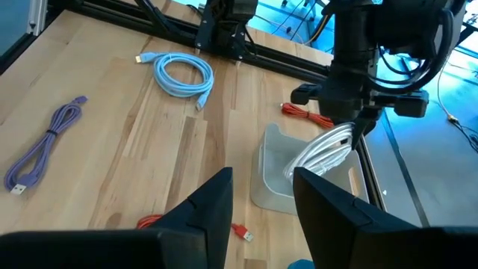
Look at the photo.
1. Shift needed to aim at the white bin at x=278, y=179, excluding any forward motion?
Getting the TCP in line with the white bin at x=278, y=179 takes 0.056 m to the right and 0.189 m down.
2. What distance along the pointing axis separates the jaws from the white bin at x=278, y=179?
The white bin at x=278, y=179 lies ahead of the gripper tips, along the gripper axis, by 0.311 m.
